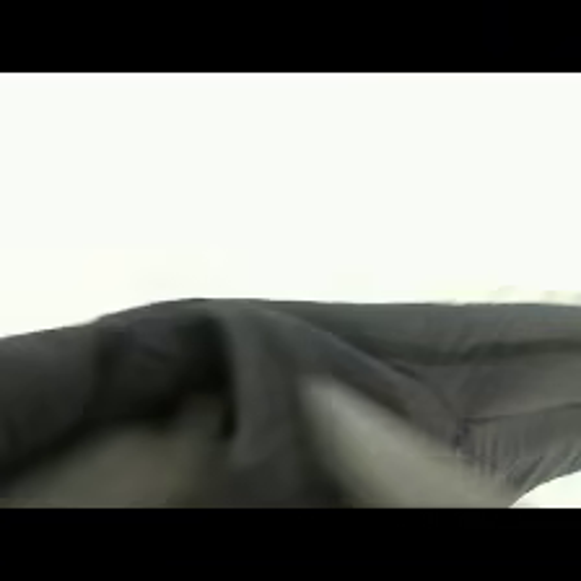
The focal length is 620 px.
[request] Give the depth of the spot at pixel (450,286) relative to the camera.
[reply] Roughly 32.8 cm.
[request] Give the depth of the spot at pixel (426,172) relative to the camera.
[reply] Roughly 27.8 cm.
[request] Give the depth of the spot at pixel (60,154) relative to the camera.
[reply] Roughly 16.0 cm.
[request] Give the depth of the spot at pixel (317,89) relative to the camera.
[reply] Roughly 21.4 cm.
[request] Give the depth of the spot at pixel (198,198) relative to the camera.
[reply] Roughly 19.5 cm.
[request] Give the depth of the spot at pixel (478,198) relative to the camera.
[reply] Roughly 31.8 cm.
